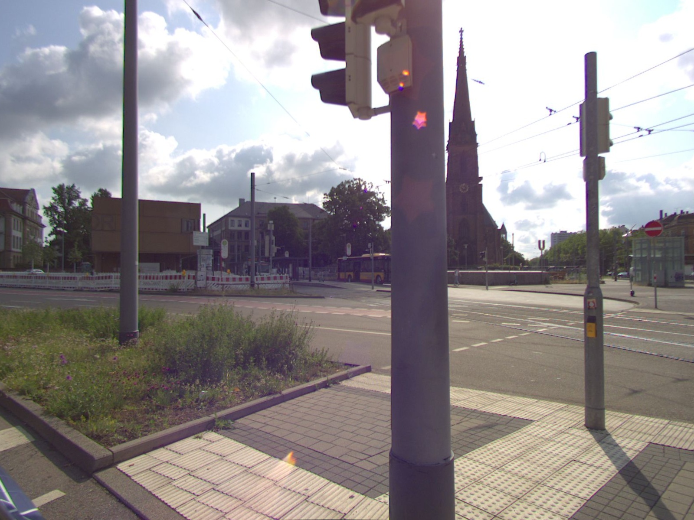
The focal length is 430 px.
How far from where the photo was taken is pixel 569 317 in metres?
13.1

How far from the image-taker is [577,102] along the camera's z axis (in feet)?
5.60

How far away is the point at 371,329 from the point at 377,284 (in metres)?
26.7

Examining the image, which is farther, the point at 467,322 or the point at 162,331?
the point at 467,322

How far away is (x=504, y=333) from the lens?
32.3 feet

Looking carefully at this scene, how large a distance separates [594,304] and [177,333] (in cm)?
1661

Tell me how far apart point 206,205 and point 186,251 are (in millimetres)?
4662

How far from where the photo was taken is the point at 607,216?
1.64 metres

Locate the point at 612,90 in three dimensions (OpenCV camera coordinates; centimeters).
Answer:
(96, -60, 159)

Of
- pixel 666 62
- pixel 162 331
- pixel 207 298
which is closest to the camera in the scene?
pixel 666 62

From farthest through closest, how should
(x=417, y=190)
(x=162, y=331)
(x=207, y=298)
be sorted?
(x=417, y=190) > (x=207, y=298) > (x=162, y=331)

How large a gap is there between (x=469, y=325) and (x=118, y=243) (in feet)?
113

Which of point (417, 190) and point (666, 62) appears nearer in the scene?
point (666, 62)

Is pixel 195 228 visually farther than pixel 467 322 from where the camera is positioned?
Yes

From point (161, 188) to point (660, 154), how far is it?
20.8 feet

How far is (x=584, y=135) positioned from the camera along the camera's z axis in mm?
1761

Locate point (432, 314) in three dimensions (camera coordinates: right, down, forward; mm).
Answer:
(2740, 1705, 14044)

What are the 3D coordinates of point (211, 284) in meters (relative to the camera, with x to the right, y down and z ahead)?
(-7.35, 1.32, 23.14)

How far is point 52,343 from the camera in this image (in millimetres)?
7177

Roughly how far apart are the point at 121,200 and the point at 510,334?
36554 mm

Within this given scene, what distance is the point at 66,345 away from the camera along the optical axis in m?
7.22

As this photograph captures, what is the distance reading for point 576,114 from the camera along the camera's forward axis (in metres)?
1.68

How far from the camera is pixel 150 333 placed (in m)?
7.73
